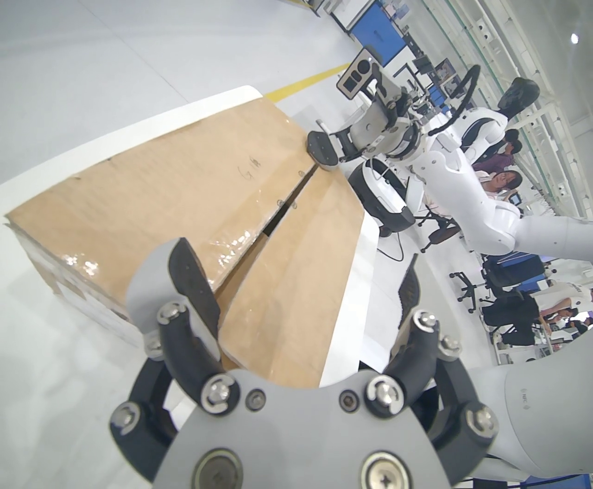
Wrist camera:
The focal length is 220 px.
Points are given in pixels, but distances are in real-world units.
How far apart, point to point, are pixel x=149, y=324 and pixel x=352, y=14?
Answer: Around 23.1 feet, point to point.
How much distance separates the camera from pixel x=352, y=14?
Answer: Maybe 15.3 feet.
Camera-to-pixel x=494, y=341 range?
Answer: Its depth is about 10.7 feet.
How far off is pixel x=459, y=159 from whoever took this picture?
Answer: Roughly 1.2 feet from the viewpoint.
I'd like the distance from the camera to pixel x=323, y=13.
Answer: Roughly 14.8 feet.
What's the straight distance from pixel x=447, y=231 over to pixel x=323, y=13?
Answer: Estimated: 17.6 feet.
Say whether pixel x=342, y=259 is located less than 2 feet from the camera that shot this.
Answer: Yes
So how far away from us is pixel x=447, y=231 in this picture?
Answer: 9.1 feet.
